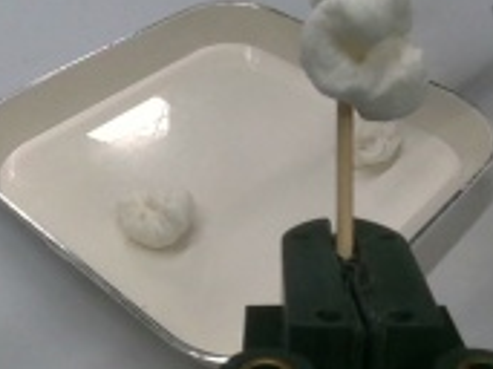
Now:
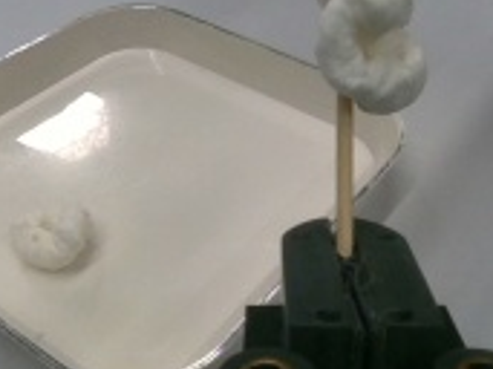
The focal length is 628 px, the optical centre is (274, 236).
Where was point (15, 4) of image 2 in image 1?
out of view
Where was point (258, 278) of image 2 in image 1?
hidden
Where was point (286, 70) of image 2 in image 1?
hidden
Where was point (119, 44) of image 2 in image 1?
[216, 38]
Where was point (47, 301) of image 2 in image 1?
[151, 275]
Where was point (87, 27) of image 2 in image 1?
[189, 20]
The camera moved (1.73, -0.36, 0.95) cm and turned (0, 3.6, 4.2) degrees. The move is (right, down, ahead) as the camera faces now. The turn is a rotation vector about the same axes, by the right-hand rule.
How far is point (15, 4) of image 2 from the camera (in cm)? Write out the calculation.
Same point in image 1: out of view, so can't triangulate
Depth: about 30.8 cm
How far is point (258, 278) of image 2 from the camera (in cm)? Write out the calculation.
Same point in image 1: hidden, so can't triangulate
Depth: about 19.5 cm
